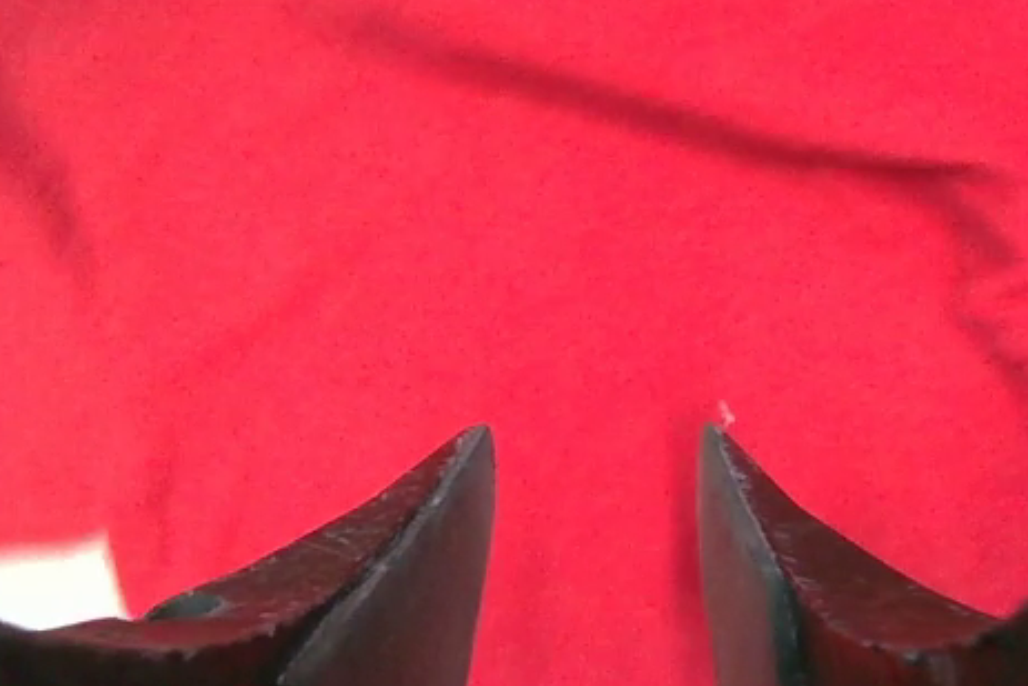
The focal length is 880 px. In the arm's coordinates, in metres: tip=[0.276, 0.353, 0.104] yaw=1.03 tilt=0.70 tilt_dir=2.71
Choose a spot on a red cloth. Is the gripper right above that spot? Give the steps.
Red cloth: pixel (331, 140)
Spot straight below the gripper: (637, 350)
Offset right in the image ≈ -0.082 m
Offset up in the image ≈ 0.056 m
Image right, in the arm's axes = (cos(yaw), sin(yaw)) = (cos(1.03), sin(1.03)) = (0.515, 0.857)
Image up, in the arm's axes = (-sin(yaw), cos(yaw)) = (-0.857, 0.515)
Move = offset right · image right + offset up · image up = -0.082 · (0.515, 0.857) + 0.056 · (-0.857, 0.515) = (-0.090, -0.041) m
Target = tip + move = (0.276, 0.353) + (-0.090, -0.041) = (0.186, 0.312) m
Distance to move = √((-0.090)² + (-0.041)²) = 0.099 m
Lined up (within 0.02 m)? 0.099 ≥ 0.02, so no
